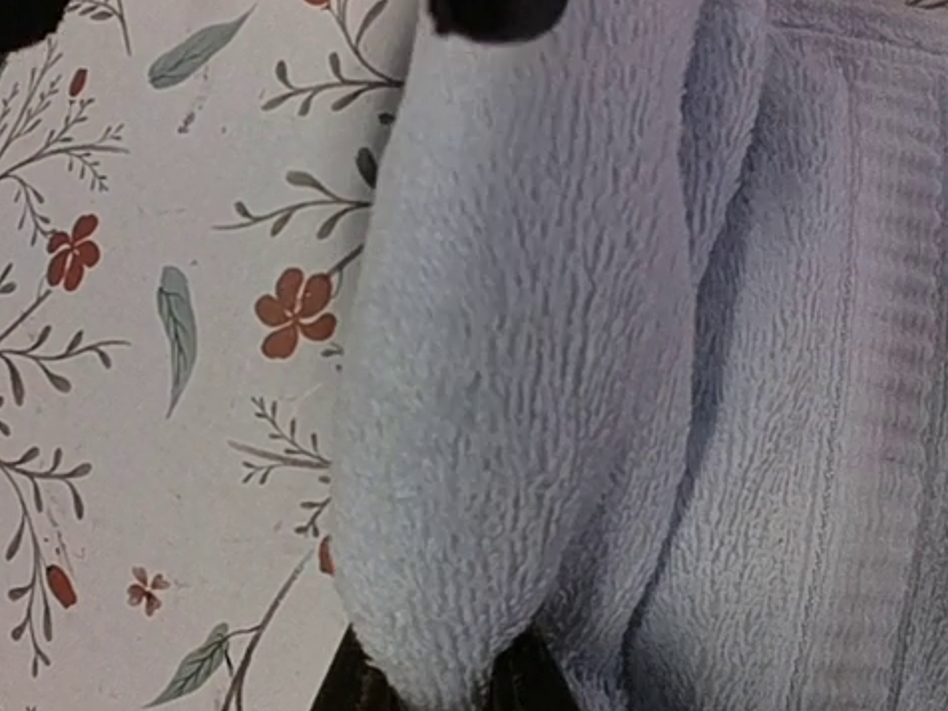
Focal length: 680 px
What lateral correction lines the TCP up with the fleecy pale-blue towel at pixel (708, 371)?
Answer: right by 4.4 centimeters
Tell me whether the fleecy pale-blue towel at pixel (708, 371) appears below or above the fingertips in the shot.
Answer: above
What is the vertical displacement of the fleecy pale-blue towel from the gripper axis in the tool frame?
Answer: up by 2.9 centimeters
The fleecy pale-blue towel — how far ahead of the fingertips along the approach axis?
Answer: 2.8 centimeters
